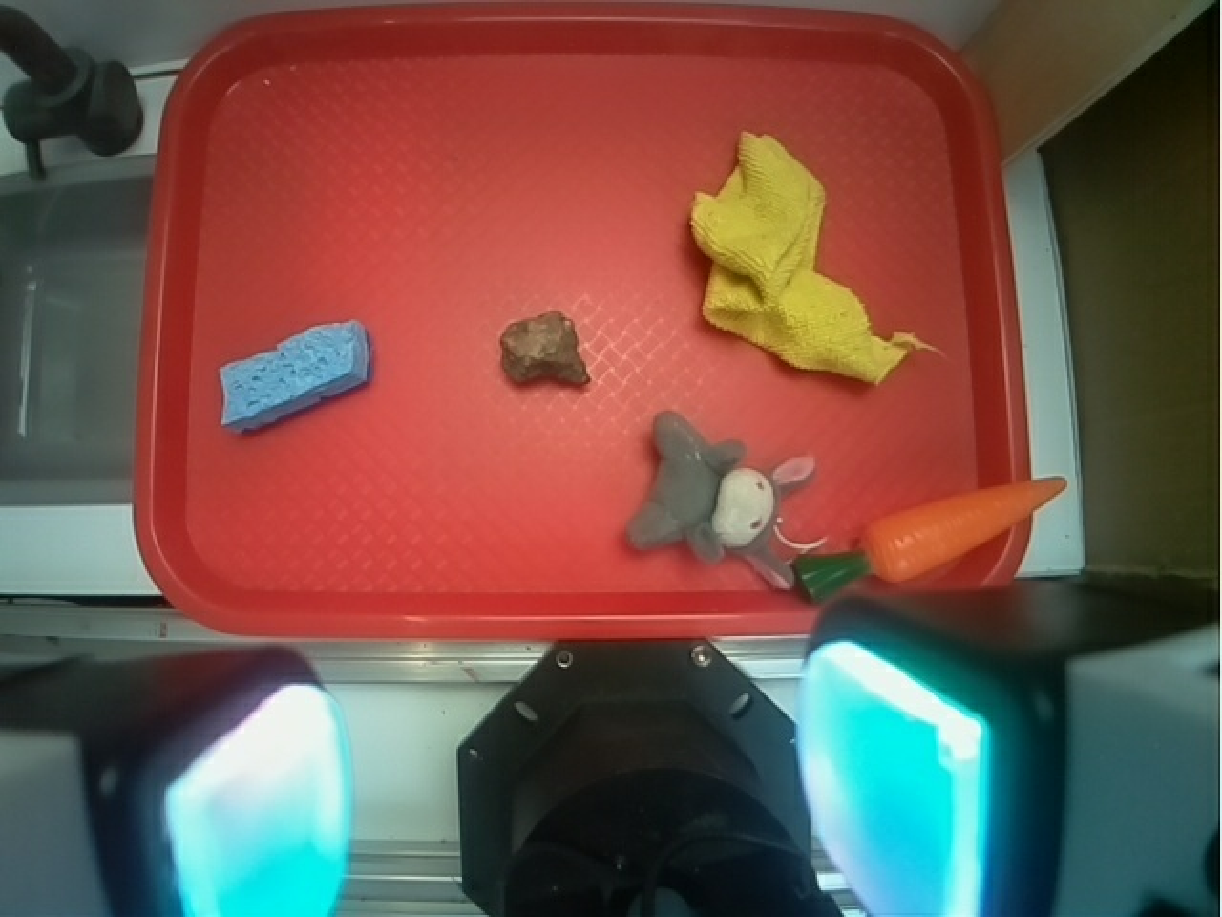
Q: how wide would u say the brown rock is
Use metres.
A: 0.034 m
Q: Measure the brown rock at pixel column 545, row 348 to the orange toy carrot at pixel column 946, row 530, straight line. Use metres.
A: 0.193 m
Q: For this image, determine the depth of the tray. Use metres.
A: 0.305 m
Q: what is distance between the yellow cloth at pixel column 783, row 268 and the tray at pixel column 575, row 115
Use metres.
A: 0.132 m
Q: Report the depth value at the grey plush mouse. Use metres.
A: 0.263 m
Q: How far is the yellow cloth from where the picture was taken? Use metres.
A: 0.264 m
